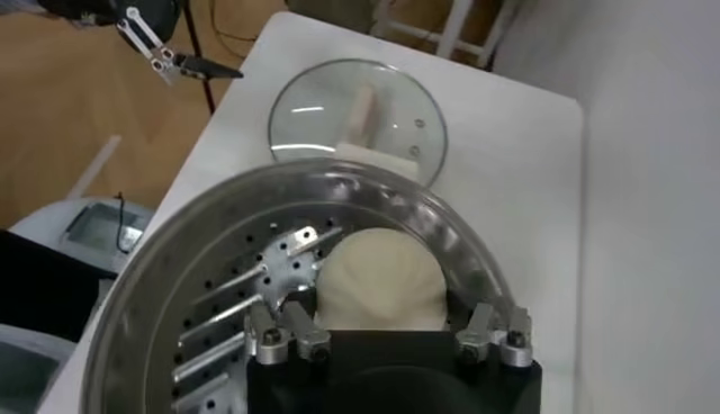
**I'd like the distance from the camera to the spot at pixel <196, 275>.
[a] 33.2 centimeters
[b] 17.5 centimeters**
a

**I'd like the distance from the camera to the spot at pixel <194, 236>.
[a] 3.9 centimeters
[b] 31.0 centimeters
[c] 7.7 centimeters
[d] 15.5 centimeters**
b

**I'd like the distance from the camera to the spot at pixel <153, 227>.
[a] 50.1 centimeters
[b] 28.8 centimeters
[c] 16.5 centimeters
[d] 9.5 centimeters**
a

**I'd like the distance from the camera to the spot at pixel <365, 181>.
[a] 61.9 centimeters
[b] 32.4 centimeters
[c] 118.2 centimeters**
b

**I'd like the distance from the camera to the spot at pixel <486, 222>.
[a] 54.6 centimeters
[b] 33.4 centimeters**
a

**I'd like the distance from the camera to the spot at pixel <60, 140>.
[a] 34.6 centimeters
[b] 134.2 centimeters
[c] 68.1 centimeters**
b

